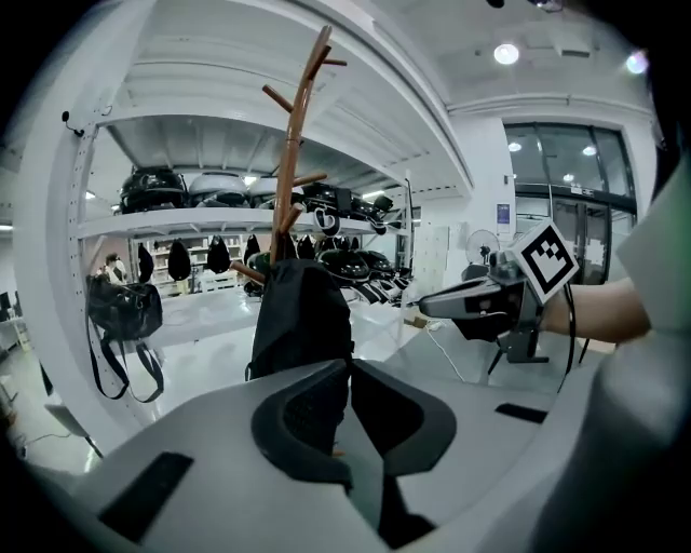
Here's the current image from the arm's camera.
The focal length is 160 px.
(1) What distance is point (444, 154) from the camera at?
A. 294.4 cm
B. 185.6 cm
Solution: B. 185.6 cm
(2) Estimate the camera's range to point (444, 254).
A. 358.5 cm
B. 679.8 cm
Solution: A. 358.5 cm
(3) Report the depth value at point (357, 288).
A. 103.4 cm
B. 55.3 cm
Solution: A. 103.4 cm
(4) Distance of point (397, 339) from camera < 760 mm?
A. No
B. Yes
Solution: A. No
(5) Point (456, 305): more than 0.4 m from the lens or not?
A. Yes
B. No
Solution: B. No
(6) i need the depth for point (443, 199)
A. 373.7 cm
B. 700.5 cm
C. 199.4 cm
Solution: A. 373.7 cm
